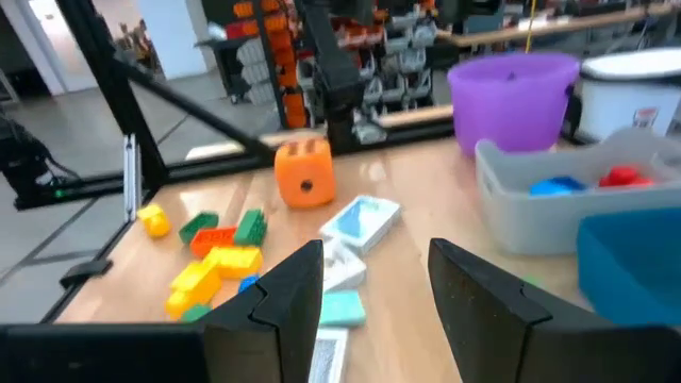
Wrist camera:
Query: Between the spot at pixel (356, 151) and the spot at pixel (500, 37), how much farther out is the latter? Use meters. Round it.
Result: About 1.3 m.
Query: Which one is deeper in the image, the spot at pixel (301, 54) or the spot at pixel (411, 17)?
Result: The spot at pixel (301, 54).
Query: How far away from the viewer does the spot at pixel (275, 39) sit? Use meters. Round it.
Result: About 2.3 m.
Query: What distance is there between the spot at pixel (425, 48) and the spot at pixel (500, 37)? Use meters. Round it.
Result: About 0.4 m.
Query: Would you say the spot at pixel (425, 48) lies more than 1 m from where the camera is?
Result: Yes.
